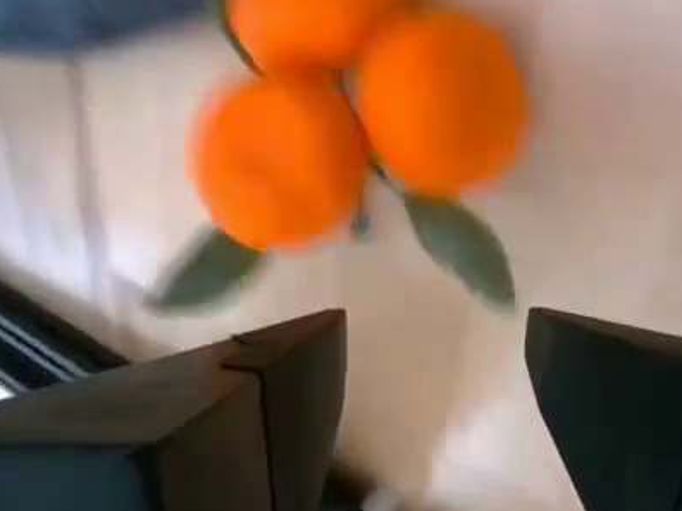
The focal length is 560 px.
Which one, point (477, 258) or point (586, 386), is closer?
point (586, 386)

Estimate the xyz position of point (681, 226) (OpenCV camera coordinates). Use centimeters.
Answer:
(8.8, -0.8, 13.7)

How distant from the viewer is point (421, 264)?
0.636ft

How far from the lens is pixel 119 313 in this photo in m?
0.329

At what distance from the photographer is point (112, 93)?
0.872 ft

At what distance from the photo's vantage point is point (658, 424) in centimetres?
6.5

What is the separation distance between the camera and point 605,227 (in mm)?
150

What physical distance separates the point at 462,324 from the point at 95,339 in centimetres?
25.4

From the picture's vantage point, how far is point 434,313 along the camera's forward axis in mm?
198

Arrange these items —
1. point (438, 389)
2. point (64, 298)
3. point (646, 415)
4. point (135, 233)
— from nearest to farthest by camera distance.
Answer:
point (646, 415)
point (438, 389)
point (135, 233)
point (64, 298)

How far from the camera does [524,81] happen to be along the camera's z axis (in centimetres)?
15.0

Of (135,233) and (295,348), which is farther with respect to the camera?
(135,233)

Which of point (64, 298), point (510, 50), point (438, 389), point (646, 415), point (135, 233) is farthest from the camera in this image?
point (64, 298)

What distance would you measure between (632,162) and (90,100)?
0.245m

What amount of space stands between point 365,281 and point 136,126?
0.442 ft

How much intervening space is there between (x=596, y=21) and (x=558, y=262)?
0.068 m

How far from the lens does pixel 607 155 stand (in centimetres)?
14.3

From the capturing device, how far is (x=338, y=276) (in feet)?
0.723

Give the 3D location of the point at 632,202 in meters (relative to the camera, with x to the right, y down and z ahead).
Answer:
(0.078, -0.014, 0.143)

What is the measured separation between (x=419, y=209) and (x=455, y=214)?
1.2 centimetres

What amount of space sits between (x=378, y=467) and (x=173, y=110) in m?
0.178

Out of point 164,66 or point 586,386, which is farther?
point 164,66

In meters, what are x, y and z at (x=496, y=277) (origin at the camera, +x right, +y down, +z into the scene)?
(0.050, 0.007, 0.175)
